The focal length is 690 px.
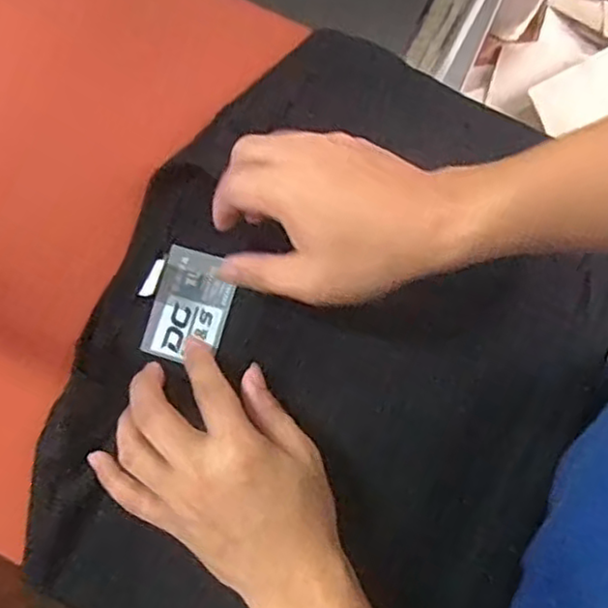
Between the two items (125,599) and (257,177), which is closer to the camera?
(257,177)

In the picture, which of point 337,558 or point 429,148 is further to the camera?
point 429,148

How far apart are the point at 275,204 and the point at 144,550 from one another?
0.747 ft

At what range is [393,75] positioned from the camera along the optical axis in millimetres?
487

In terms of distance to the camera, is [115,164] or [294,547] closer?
[294,547]

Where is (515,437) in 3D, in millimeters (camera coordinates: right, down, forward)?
(133, 84, 430)

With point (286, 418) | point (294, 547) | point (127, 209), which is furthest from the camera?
point (127, 209)

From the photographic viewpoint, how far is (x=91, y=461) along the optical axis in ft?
1.327

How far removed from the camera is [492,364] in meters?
0.437

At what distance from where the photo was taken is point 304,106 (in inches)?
18.69

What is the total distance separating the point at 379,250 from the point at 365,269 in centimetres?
1.2

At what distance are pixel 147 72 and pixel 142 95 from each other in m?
0.017

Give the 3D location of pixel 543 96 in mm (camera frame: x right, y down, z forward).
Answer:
(481, -416, 1411)

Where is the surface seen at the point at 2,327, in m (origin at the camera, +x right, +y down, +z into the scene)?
(-0.194, 0.015, 0.440)

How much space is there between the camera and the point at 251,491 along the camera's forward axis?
1.154ft

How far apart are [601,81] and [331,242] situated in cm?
127.4

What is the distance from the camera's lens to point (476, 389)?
43.4 centimetres

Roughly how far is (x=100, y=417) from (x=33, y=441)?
0.043 metres

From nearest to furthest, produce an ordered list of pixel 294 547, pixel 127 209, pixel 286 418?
pixel 294 547 → pixel 286 418 → pixel 127 209

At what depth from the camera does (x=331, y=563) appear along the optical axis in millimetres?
354

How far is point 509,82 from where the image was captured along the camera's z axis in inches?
63.20

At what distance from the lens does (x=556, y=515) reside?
0.402 meters

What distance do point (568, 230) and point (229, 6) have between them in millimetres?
294
